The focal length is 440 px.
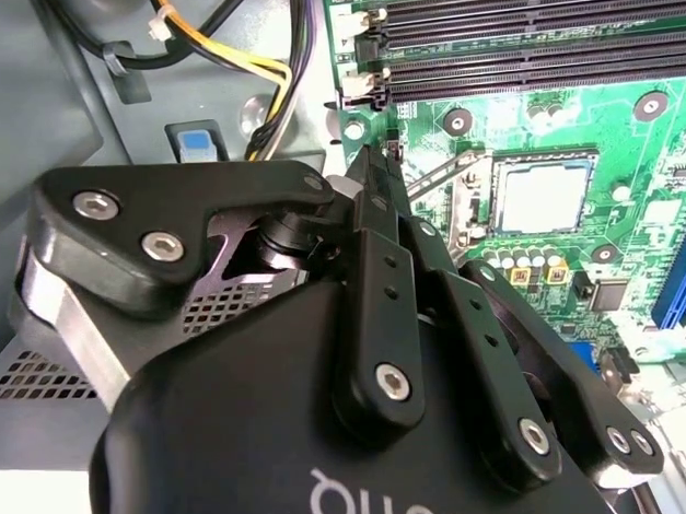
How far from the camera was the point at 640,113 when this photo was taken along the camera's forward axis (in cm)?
17.4

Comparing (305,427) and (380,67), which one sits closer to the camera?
(305,427)

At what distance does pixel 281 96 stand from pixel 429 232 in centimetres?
7.5

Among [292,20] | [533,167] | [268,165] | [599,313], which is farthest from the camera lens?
[599,313]

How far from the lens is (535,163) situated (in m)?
0.187

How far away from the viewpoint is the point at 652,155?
18.4 cm

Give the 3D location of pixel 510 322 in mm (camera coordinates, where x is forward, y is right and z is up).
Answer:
(116, 45, -17)

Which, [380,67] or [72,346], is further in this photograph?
[380,67]

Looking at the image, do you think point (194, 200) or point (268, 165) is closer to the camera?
point (194, 200)

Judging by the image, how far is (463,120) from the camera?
18.1 centimetres

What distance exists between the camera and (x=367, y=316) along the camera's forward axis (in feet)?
0.255

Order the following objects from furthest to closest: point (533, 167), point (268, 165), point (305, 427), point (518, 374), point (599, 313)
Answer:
point (599, 313) > point (533, 167) > point (268, 165) > point (518, 374) > point (305, 427)

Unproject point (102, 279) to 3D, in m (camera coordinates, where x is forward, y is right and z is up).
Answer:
(0.068, -0.038, -0.004)

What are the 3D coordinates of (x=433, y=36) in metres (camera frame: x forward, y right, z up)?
(0.157, 0.033, 0.080)

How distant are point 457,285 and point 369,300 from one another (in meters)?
0.033

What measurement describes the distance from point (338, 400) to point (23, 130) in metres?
0.160

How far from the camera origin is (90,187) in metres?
0.075

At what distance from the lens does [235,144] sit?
0.207m

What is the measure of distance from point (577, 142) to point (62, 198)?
0.618 ft

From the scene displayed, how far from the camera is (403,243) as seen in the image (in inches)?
5.05

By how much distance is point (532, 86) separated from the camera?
0.542 feet

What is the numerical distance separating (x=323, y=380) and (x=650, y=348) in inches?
10.53

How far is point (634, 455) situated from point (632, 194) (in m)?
0.149
